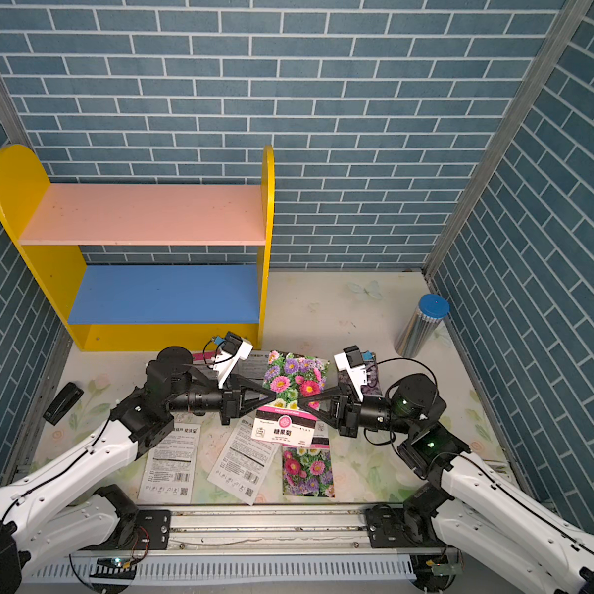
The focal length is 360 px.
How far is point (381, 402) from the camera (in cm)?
63.9
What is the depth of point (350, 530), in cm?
76.5
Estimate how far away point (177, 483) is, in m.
0.81
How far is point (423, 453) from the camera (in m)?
0.58
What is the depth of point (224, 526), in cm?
76.8
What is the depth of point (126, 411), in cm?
57.0
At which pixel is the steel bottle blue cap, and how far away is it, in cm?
(423, 321), 90.1 cm
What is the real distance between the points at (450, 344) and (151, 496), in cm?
90.1
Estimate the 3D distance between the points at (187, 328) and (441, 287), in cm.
85.0
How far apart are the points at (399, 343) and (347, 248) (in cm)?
35.8
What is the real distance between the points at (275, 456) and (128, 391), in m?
0.41
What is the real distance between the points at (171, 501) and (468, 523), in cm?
56.4
